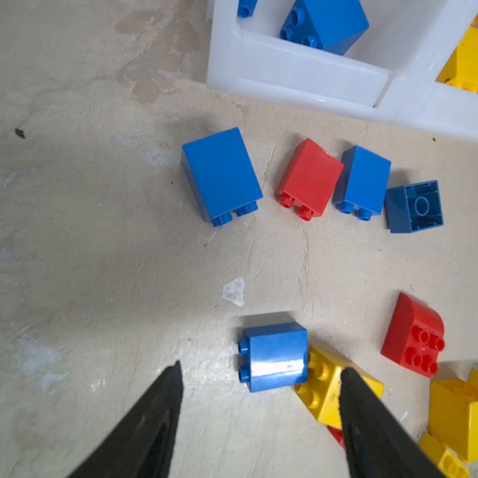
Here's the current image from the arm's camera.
### Would a line sliding down from the top of the photo reach the glossy blue brick at pixel (273, 347) before the blue lego at pixel (217, 166)?
A) yes
B) no
B)

### In a horizontally flipped copy of this image, which side of the blue lego at pixel (217, 166) would the yellow lego at pixel (464, 410) be on, right or left?
A) right
B) left
B)

### After img = np.flipud(img), which side of the glossy blue brick at pixel (273, 347) is the yellow lego at pixel (464, 410) on, right or left?
A) left
B) right
B)

